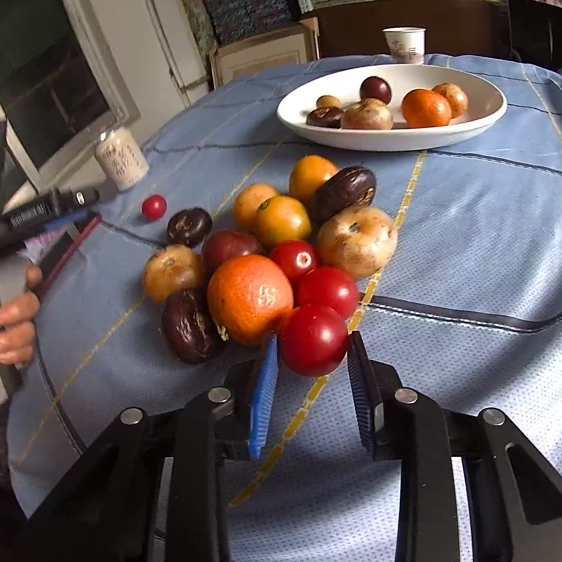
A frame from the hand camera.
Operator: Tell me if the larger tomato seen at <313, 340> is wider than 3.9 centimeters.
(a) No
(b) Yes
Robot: a
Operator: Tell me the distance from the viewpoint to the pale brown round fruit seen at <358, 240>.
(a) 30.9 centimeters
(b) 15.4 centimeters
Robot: b
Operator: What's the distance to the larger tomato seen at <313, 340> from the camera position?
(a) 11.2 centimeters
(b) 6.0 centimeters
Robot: a
